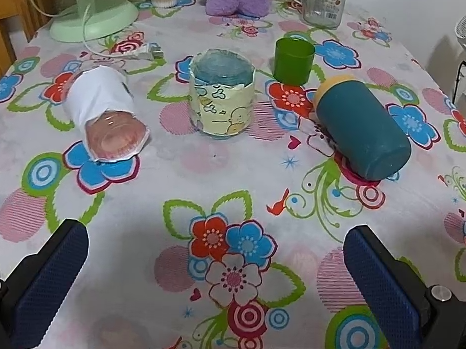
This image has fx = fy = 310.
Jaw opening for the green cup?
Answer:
4.8 cm
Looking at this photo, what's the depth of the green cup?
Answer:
38.7 cm
